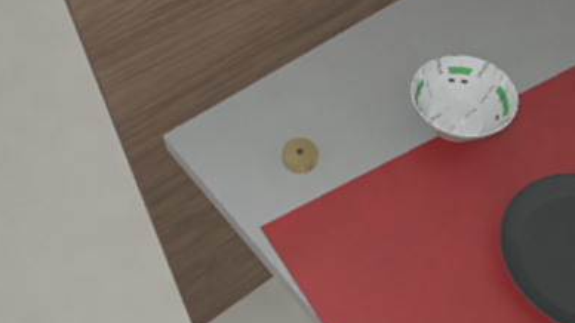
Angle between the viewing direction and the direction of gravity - 35°
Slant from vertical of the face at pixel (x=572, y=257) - 90°
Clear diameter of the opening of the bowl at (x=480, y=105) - 107 millimeters
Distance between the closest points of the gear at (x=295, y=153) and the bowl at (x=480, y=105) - 108 millimeters
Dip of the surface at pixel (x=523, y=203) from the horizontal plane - 26°
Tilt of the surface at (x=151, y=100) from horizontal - 90°
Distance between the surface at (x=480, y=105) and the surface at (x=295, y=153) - 215 millimeters
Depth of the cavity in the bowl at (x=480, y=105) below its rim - 40 millimeters
